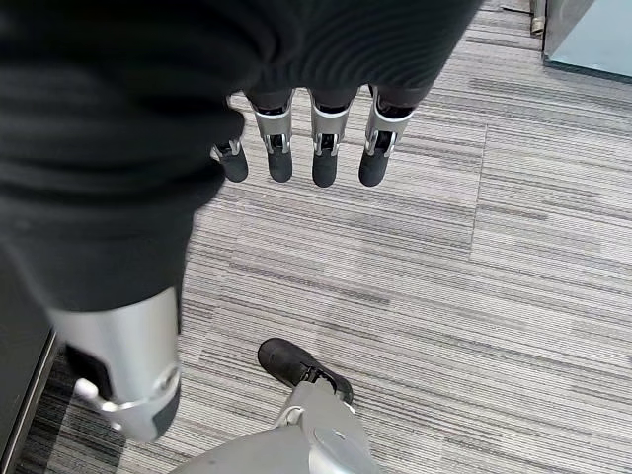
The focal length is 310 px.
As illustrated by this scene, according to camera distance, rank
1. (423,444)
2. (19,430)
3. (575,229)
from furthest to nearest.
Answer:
(575,229) → (423,444) → (19,430)

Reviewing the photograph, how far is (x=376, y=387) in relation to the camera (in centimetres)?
53.5

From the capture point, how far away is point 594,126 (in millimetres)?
608

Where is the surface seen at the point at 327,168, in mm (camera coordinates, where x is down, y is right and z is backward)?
(-49, 15, -184)

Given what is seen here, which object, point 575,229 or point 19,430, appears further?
point 575,229

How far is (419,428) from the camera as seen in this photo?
513 mm

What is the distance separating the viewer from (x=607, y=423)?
48.7 cm

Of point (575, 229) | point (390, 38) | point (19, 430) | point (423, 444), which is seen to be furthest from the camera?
point (575, 229)

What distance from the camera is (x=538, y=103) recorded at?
63.0 cm

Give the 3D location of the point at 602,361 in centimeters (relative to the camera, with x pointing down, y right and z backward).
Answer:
(18.1, 49.5, -51.0)

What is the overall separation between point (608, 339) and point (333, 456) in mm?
576

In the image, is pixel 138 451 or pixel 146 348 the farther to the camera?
pixel 138 451

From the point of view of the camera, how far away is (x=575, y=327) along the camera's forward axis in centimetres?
52.7

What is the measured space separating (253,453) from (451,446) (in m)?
0.464

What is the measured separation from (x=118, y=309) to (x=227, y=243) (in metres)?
0.587

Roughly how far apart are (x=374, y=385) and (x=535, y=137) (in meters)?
0.568

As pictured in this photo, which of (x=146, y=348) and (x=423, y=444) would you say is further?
(x=423, y=444)

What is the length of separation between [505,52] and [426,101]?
0.204 meters

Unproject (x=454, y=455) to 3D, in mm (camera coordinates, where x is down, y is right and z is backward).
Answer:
(325, 243, -499)

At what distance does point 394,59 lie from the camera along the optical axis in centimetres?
7.1

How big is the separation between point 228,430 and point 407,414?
31.0 cm

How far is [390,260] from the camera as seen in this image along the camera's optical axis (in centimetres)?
58.7

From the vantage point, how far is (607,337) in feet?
1.700
